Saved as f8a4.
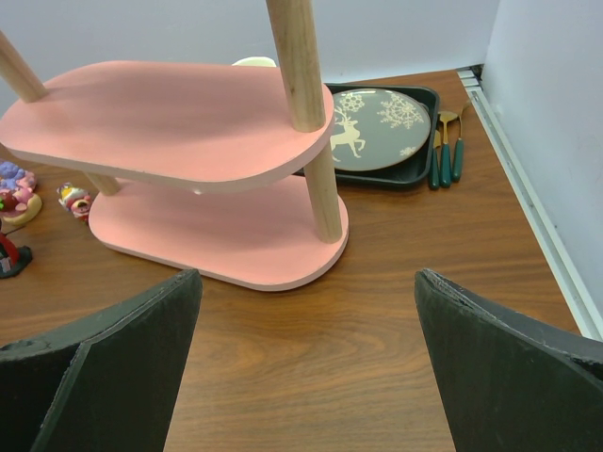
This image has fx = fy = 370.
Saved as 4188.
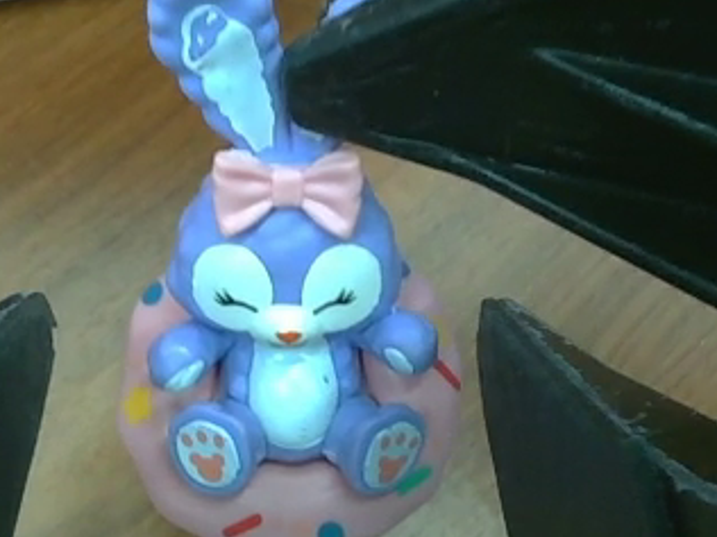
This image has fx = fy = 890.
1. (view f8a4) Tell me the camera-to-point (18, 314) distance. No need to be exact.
49 centimetres
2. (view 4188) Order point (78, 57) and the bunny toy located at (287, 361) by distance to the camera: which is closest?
The bunny toy located at (287, 361)
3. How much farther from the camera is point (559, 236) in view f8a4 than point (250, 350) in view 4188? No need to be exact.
33 centimetres
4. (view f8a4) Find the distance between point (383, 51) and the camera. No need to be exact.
70 centimetres
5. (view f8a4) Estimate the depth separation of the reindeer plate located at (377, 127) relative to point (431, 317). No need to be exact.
47 centimetres
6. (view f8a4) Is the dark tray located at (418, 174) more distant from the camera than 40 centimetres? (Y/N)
Y
